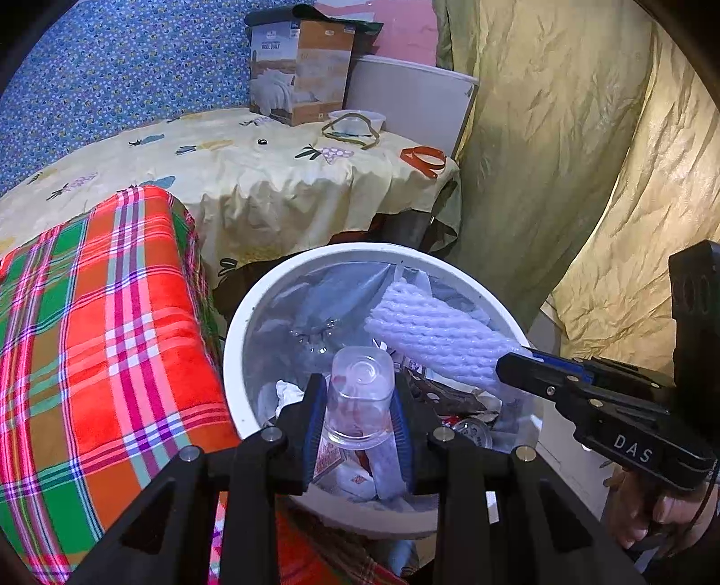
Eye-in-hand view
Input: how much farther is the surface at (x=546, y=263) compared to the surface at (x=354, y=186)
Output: 11.7 centimeters
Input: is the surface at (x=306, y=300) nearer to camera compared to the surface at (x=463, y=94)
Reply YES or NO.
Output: YES
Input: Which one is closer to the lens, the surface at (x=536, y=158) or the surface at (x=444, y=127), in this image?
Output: the surface at (x=536, y=158)
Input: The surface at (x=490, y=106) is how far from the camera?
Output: 61.2 centimeters
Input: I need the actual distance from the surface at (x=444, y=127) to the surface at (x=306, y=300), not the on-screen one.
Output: 93.8 centimeters
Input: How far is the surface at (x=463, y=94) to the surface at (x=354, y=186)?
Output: 57.8 centimeters
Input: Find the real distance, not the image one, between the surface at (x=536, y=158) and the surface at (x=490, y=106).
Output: 21.9 centimeters
